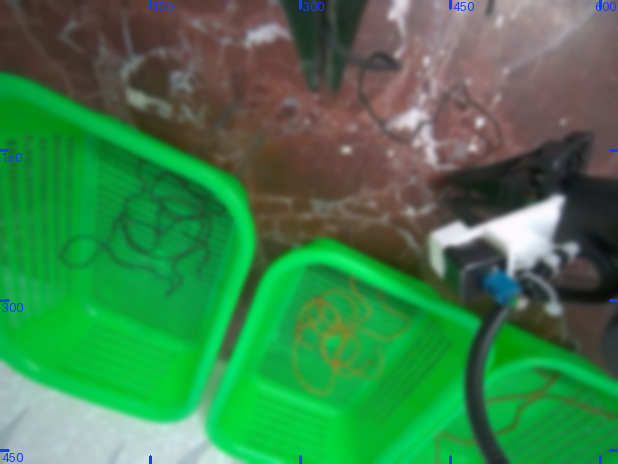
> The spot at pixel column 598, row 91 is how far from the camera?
about 23.5 cm
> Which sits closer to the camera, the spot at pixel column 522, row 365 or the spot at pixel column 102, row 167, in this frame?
the spot at pixel column 522, row 365
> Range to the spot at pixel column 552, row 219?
about 17.3 cm
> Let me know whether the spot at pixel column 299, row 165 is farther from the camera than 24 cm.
yep
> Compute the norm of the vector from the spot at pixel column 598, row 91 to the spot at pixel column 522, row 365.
about 27.2 cm
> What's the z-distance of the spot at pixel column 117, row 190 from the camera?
about 34.8 cm
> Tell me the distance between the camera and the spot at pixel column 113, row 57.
about 28.9 cm
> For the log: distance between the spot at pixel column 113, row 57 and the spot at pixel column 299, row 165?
about 21.8 cm
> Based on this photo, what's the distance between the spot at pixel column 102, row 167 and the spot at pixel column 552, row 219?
about 46.0 cm
